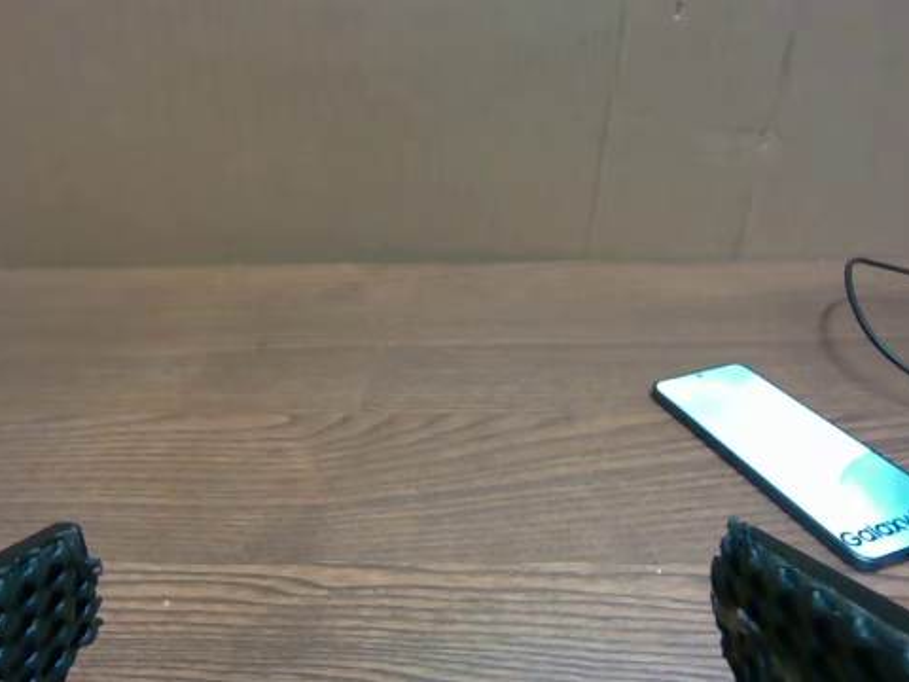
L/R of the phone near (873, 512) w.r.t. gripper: Right.
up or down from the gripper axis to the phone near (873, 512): Down.
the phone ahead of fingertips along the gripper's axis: 16.9 cm.
